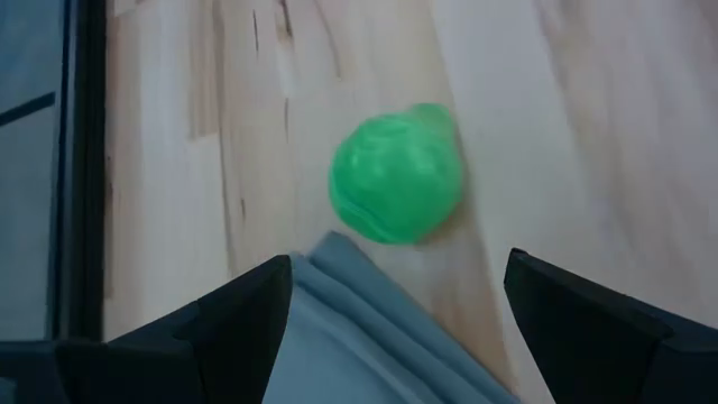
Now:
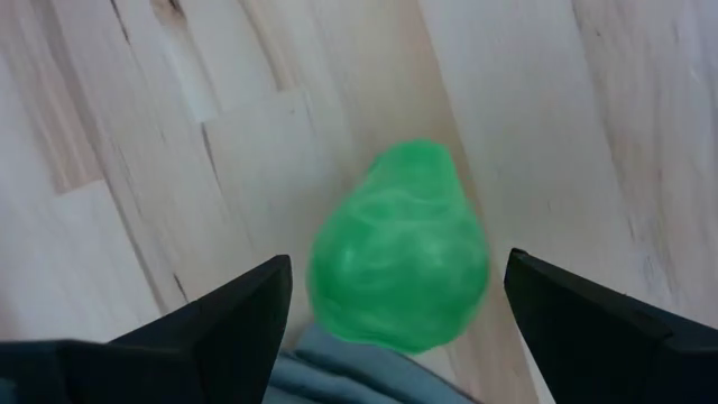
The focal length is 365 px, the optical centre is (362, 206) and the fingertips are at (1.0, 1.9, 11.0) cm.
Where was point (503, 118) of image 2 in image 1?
[486, 96]
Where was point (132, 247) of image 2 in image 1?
[222, 179]
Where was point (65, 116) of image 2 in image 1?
[209, 92]
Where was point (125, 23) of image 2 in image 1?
[258, 39]
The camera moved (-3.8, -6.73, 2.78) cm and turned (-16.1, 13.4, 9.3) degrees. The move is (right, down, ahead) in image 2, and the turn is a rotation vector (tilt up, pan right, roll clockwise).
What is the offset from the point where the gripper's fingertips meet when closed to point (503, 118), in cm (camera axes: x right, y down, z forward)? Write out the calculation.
Same point in image 1: (486, 96)
Lens distortion: small
Without the rotation = (486, 96) rotated by (16.1, -13.4, -9.3) degrees = (377, -35)
Disparity in y = -35 − 118 = -153 px
Pixels from centre = -35 − 206 = -241 px
Depth = (focal length × move down − pixels from centre × move ahead) ÷ disparity = (365 × (-6.73) − (-241) × 2.78) ÷ (-153) = (-2456.45 − (-669.98)) ÷ (-153) = -1786.47 ÷ (-153) = 11.7 cm
Right of the camera = (x − centre x) × depth ÷ focal length = (503 − 362) × 11.7 ÷ 365 = 4.5 cm
Down from the camera = (y − centre y) × depth ÷ focal length = (118 − 206) × 11.7 ÷ 365 = -2.8 cm
From the fingertips = (right, down, depth) − fingertips = (4.5, -2.8, 11.7) − (1.0, 1.9, 11.0) = (3.5, -4.7, 0.7) cm
If I closed now, would that point be between the fingertips? no
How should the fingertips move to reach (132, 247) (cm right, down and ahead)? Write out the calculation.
Same point in image 1: (222, 179)
Lens distortion: small
Without the rotation = (222, 179) rotated by (16.1, -13.4, -9.3) degrees = (87, 96)
Disparity in y = 96 − 247 = -151 px
Pixels from centre = 96 − 206 = -110 px
Depth = (focal length × move down − pixels from centre × move ahead) ÷ disparity = (365 × (-6.73) − (-110) × 2.78) ÷ (-151) = (-2456.45 − (-305.8)) ÷ (-151) = -2150.65 ÷ (-151) = 14.2 cm
Right of the camera = (x − centre x) × depth ÷ focal length = (132 − 362) × 14.2 ÷ 365 = -8.9 cm
Down from the camera = (y − centre y) × depth ÷ focal length = (247 − 206) × 14.2 ÷ 365 = 1.6 cm
From the fingertips = (right, down, depth) − fingertips = (-8.9, 1.6, 14.2) − (1.0, 1.9, 11.0) = (-9.9, -0.3, 3.2) cm
If I closed now, would that point be between the fingertips? no
